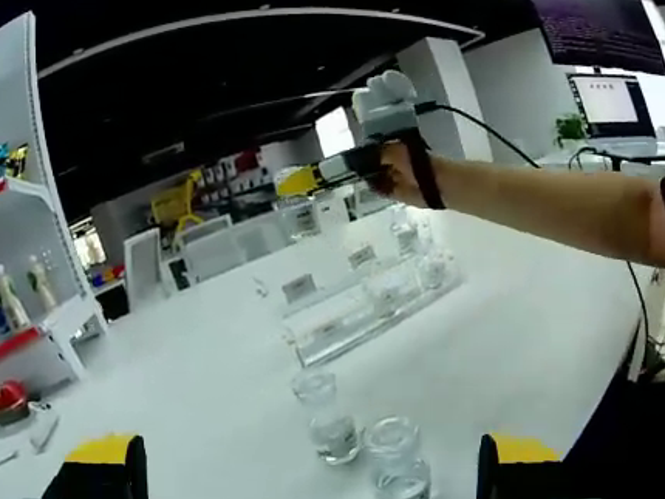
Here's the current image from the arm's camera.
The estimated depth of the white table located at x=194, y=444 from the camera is 32.4 centimeters.
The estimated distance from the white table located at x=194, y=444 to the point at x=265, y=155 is 582.6 centimeters.
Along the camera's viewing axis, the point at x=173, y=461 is 29.6 centimeters out.
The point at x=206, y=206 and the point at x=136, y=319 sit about 514.9 centimeters from each other.
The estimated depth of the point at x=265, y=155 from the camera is 571.0 centimeters.
